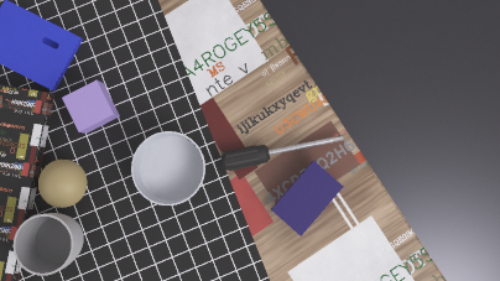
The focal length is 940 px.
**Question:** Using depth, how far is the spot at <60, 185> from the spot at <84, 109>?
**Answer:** approximately 6.9 cm

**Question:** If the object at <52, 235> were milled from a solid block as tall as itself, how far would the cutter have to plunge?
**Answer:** approximately 5.6 cm

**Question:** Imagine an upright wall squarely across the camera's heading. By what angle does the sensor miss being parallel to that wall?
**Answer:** approximately 88 deg

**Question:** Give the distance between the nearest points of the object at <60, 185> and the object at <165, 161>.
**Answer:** approximately 4.3 cm

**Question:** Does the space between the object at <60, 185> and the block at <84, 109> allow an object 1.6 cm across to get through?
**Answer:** yes

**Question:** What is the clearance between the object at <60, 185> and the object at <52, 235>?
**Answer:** approximately 0.5 cm

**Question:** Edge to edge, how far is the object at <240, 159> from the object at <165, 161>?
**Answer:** approximately 1.5 cm

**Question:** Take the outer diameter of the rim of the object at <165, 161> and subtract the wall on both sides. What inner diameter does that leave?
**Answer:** approximately 6.2 cm

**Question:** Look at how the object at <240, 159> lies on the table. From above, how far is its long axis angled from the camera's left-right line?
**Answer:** approximately 11 deg

